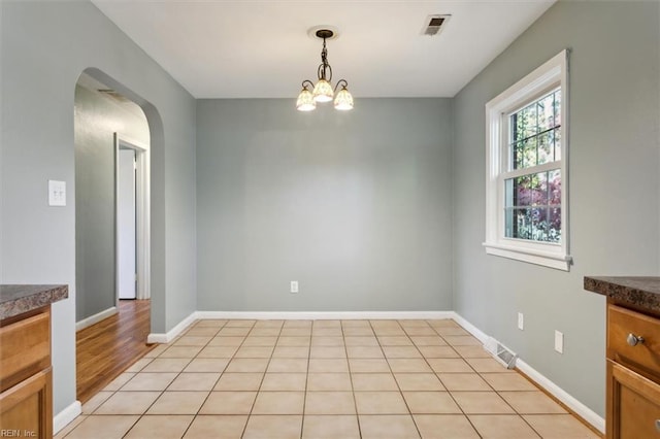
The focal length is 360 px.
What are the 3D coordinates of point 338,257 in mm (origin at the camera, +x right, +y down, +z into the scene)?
(97, 417, 4020)

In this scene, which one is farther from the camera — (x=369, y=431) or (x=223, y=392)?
(x=223, y=392)

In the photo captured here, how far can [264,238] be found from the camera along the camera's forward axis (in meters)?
4.02

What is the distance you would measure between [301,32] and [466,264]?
2.63m

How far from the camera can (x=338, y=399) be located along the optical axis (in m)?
2.24

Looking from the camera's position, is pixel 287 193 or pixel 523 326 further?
pixel 287 193

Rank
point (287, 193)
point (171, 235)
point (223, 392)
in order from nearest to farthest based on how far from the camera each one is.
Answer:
point (223, 392) < point (171, 235) < point (287, 193)

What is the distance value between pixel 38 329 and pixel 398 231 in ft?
11.1

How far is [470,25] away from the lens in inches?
97.4

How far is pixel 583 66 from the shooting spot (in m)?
2.00

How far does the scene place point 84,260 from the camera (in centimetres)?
369

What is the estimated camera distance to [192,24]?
244 cm

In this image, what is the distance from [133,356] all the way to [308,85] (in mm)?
2851

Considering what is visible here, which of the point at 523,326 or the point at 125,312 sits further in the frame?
the point at 125,312

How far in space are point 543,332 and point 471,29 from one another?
2.11 m

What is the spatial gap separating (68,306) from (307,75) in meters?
2.57

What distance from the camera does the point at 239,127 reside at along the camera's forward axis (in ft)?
13.2

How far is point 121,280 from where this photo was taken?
16.5 feet

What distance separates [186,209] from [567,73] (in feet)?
11.2

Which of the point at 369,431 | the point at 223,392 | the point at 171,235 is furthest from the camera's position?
the point at 171,235

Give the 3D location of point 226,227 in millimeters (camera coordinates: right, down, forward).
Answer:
(-1148, 86, 4016)

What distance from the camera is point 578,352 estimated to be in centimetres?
205

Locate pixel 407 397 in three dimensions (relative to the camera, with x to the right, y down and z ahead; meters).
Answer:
(0.49, 1.11, 2.26)
